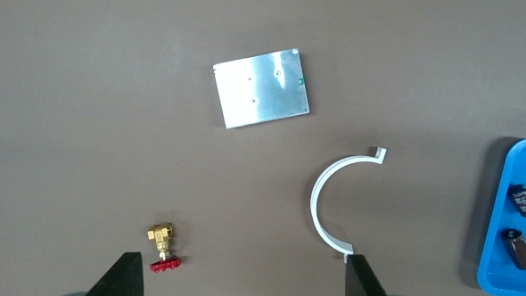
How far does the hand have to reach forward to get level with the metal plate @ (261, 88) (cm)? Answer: Roughly 37.1 cm.
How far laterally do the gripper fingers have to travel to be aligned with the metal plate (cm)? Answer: Right 0.3 cm.
